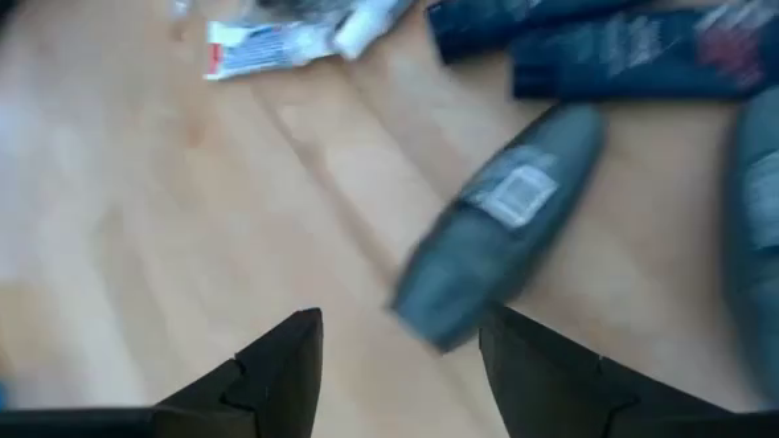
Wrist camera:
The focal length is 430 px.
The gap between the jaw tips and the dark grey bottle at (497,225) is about 7 centimeters.
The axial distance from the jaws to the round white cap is 15 centimeters.
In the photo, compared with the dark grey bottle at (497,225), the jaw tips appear lower.
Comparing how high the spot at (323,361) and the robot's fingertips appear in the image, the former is lower.
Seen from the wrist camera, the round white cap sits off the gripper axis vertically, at 9 centimeters up.
